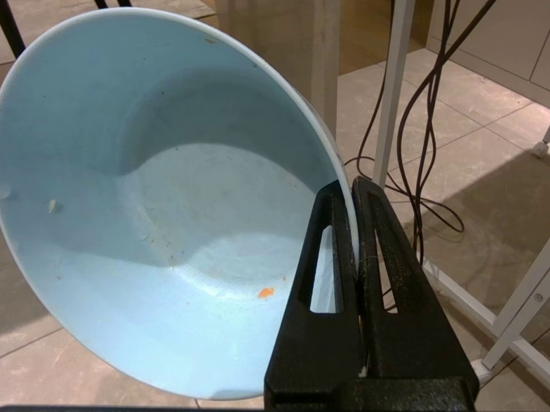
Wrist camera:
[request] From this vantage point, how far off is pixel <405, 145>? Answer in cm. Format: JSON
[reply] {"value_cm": 127.6}
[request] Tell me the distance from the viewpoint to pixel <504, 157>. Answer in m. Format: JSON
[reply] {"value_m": 1.190}
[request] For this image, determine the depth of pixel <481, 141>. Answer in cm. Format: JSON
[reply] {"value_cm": 126.1}
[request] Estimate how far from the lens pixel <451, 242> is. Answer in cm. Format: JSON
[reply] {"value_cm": 97.1}
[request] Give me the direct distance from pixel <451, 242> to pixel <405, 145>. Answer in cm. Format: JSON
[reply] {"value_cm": 43.1}
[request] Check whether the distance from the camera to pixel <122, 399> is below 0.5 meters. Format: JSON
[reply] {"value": false}
